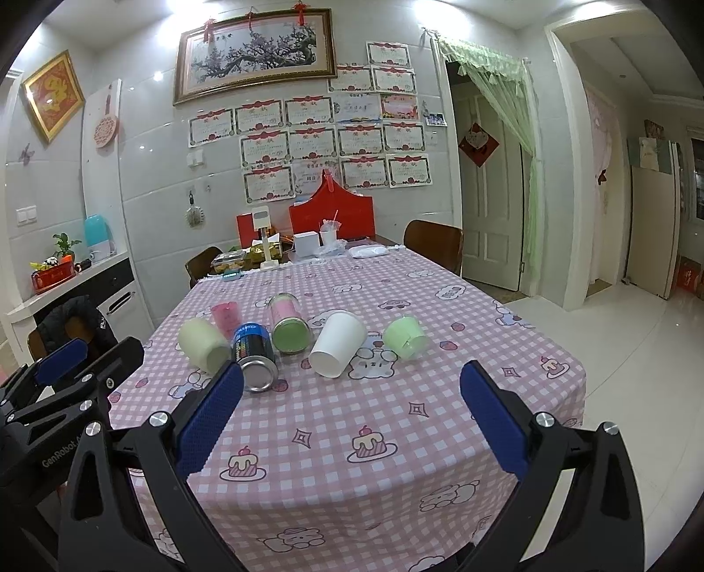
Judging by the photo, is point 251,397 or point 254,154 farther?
point 254,154

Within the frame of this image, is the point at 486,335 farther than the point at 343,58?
No

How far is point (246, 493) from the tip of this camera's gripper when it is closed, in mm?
219

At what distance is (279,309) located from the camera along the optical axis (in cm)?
47.6

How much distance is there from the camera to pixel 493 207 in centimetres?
217.5

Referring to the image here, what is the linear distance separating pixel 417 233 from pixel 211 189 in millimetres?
1128

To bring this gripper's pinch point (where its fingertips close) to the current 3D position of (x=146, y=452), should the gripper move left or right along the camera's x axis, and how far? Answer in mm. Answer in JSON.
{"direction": "left", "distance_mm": 58}

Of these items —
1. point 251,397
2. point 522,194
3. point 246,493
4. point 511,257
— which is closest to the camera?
point 246,493

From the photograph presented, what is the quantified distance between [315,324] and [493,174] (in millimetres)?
2299

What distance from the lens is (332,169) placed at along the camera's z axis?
1424 millimetres

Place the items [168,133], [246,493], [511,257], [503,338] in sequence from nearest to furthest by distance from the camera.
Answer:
1. [246,493]
2. [503,338]
3. [168,133]
4. [511,257]

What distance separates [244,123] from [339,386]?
4.813 feet

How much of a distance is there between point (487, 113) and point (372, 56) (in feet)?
4.165

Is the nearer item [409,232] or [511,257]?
[409,232]

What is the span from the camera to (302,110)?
1.272m

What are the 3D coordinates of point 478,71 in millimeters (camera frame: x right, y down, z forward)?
(909, -1531, 1315)

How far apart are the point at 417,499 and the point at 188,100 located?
73.20 inches

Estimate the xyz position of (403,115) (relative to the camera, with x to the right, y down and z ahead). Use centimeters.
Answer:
(32.0, -103.2, 139.1)

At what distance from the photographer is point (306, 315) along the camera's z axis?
1.949 feet

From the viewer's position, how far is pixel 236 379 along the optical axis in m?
0.103

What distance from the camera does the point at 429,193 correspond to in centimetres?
158.6

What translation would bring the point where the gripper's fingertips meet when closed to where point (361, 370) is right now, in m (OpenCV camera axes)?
(0.015, 0.090, 0.269)

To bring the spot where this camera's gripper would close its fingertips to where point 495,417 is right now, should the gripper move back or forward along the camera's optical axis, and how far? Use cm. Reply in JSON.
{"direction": "back", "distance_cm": 5.2}

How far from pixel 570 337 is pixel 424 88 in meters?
1.951

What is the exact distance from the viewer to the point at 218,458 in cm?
24.4

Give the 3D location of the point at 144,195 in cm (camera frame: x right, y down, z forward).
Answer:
(-122.7, -54.0, 120.3)

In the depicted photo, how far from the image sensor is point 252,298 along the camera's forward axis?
2.356ft
